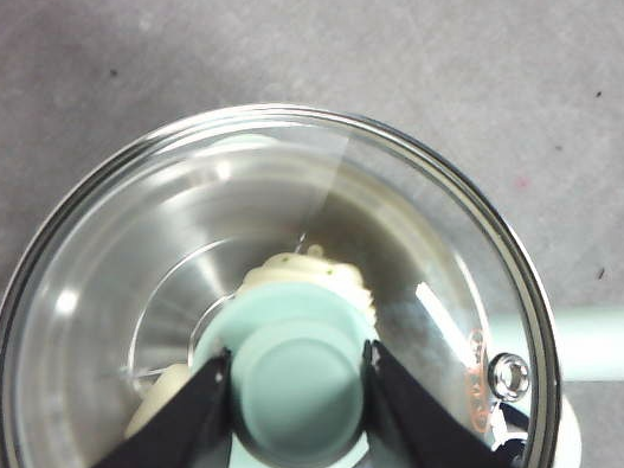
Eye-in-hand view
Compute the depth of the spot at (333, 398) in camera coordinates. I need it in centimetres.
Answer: ~10.5 centimeters
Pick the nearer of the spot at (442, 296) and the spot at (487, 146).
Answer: The spot at (442, 296)
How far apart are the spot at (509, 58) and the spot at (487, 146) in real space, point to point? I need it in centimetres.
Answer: ~6.7 centimeters
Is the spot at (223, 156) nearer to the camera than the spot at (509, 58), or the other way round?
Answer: The spot at (223, 156)
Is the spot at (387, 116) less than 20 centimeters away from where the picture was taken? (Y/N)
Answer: N
